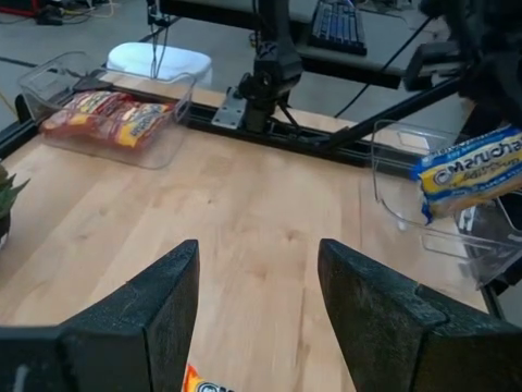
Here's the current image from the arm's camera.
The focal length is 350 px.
Query: How far are you from the blue-and-yellow noodle packet? Measure from the fingertips.
Result: 33.4 centimetres
